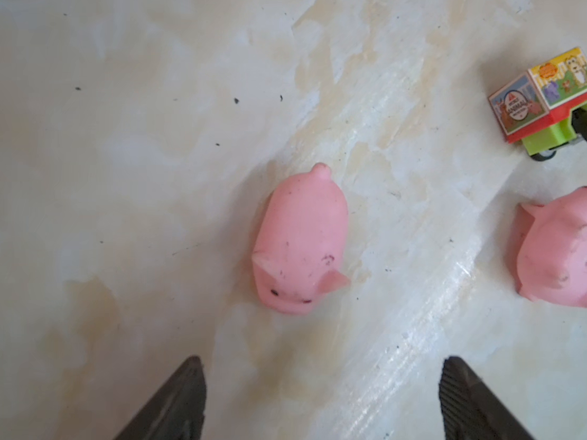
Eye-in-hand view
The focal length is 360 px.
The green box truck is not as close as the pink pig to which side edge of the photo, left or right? left
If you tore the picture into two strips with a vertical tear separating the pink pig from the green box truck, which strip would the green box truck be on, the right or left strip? right
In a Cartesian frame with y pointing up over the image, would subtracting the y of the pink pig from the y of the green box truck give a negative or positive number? positive
